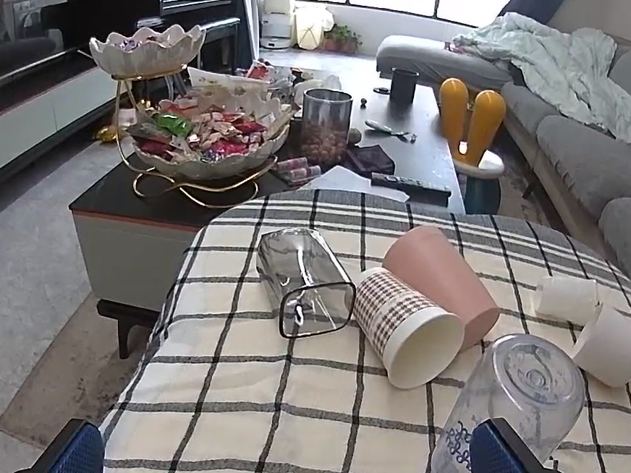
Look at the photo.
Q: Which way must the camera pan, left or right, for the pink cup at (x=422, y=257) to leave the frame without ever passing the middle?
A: left
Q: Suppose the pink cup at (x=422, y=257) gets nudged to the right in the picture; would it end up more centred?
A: no
